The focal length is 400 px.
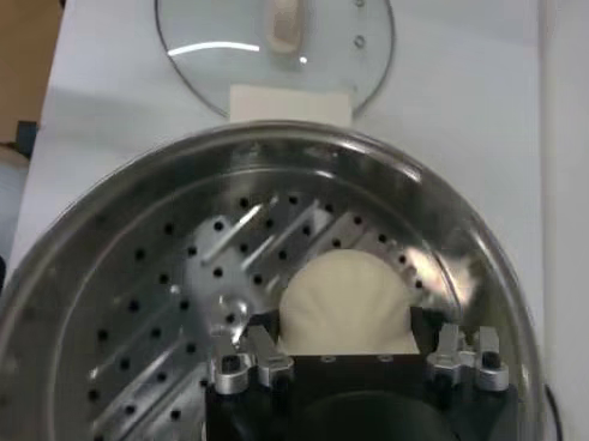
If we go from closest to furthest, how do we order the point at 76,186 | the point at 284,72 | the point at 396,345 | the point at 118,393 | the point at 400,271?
the point at 396,345
the point at 118,393
the point at 400,271
the point at 76,186
the point at 284,72

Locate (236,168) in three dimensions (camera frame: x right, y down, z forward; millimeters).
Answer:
(-39, -36, 278)

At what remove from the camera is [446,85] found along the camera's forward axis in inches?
19.71

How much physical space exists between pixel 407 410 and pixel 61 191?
416 mm

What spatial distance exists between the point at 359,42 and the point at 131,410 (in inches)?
18.05

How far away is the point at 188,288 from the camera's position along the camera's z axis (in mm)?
276

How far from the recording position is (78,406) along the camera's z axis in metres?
0.252

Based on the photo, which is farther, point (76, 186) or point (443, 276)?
point (76, 186)

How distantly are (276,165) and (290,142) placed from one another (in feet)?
0.113

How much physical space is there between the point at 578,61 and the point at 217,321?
0.538 meters

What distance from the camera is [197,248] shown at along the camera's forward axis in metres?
0.282

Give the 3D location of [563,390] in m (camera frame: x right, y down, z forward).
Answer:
(0.317, 0.200, 0.432)

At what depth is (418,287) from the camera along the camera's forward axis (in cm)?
29.7

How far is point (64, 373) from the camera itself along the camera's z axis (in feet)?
0.829

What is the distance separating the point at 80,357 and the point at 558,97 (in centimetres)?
60.5

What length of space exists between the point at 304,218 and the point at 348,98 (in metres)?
0.093

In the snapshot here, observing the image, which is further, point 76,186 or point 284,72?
point 284,72

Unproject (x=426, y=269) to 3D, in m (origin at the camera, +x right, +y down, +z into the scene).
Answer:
(0.100, 0.037, 0.291)

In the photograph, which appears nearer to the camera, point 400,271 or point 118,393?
point 118,393

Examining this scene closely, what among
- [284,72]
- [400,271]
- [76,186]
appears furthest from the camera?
[284,72]

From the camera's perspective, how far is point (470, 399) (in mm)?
138

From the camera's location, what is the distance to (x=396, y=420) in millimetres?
123

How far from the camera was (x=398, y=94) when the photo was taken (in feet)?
1.603
